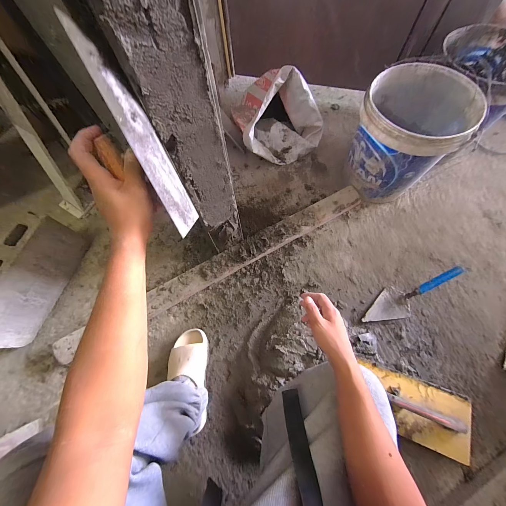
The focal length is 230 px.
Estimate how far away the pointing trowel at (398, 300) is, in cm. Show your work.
Opposite edges: (361, 321), (465, 269)
Real size ≈ 36.2 cm
Size in pixels = √((465 − 361)² + (321 − 269)²) = 116 px
Distance = focal length × real size ÷ size in pixels = 230 × 36.2 ÷ 116 = 71.8 cm
